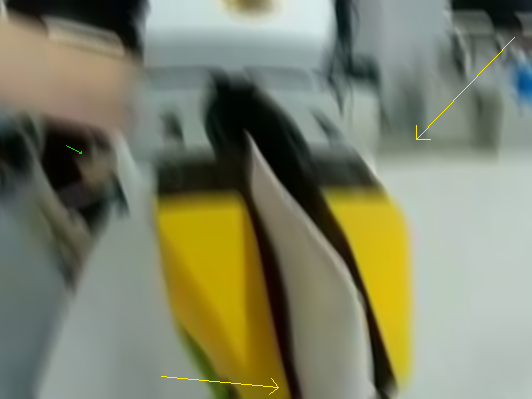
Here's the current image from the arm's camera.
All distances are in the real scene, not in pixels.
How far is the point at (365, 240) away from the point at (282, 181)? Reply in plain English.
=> Just about 3.9 cm.
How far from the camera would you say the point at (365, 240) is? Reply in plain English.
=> Maybe 9.1 cm.
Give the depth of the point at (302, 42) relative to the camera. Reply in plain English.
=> That's 14.5 cm.
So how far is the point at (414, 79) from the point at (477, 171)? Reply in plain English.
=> Around 401.6 cm, point to point.
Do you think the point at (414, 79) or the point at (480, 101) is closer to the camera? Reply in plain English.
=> Looks like the point at (480, 101).
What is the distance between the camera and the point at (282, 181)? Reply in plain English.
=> The depth is 12.0 cm.
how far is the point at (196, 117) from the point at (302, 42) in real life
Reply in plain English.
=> ~5.4 cm
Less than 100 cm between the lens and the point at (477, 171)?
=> yes
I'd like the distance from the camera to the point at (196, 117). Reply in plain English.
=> Maybe 13.1 cm.
